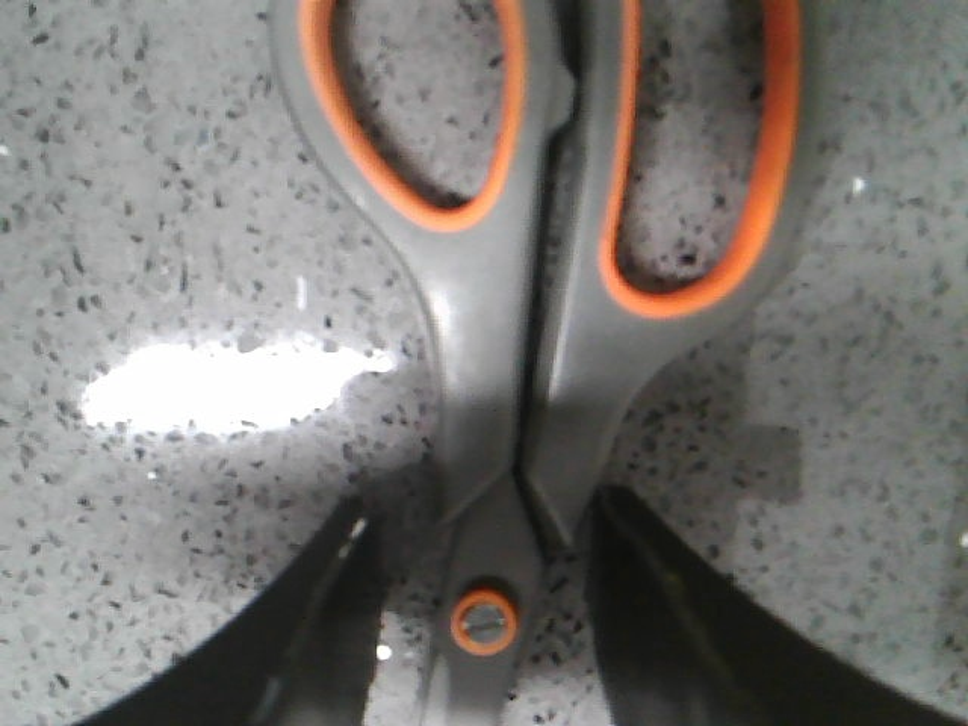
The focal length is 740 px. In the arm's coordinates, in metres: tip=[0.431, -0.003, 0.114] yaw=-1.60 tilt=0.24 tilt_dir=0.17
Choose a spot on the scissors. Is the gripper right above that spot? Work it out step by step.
Scissors: at (539, 389)
Going straight down, the gripper lands at: (494, 548)
Gap right in the image ≈ 0.008 m
Gap up in the image ≈ 0.026 m
Image right, in the arm's axes = (cos(yaw), sin(yaw)) = (cos(-1.60), sin(-1.60)) = (-0.029, -1.000)
Image up, in the arm's axes = (-sin(yaw), cos(yaw)) = (1.000, -0.029)
Move = gap right × image right + gap up × image up = 0.008 × (-0.029, -1.000) + 0.026 × (1.000, -0.029) = (0.026, -0.009) m
Goal = tip + move = (0.431, -0.003) + (0.026, -0.009) = (0.457, -0.012) m
Length of the move = √(0.026² + (-0.009)²) = 0.028 m
Lined up (within 0.02 m)? 0.028 ≥ 0.02, so no
